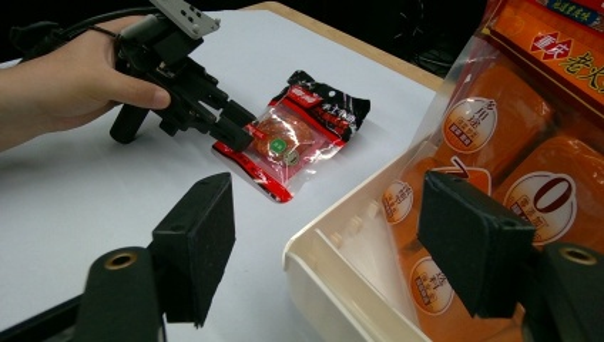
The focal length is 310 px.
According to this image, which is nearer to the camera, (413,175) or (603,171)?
(603,171)

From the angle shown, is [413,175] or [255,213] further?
[255,213]

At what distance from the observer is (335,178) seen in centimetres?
31.7

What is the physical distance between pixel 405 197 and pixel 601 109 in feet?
0.401

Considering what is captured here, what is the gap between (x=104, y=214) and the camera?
27.8 centimetres

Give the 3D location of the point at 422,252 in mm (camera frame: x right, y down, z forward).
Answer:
(81, 55, 208)

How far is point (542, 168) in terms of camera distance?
0.485ft

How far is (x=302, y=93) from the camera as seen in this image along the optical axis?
360mm

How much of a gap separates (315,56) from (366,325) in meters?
0.403

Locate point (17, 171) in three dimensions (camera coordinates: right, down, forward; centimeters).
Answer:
(-28.4, 0.1, 30.8)

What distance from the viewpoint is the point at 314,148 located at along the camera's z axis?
0.334m

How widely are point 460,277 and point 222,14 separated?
0.630 meters

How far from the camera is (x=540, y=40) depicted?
0.542ft

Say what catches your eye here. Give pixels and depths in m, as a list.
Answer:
- bin wall (342, 284): 0.202 m

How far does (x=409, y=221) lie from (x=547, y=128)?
0.103 metres

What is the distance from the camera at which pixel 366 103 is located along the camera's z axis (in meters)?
0.355

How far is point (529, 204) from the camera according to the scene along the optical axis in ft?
0.491

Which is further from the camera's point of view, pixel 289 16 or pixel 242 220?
pixel 289 16
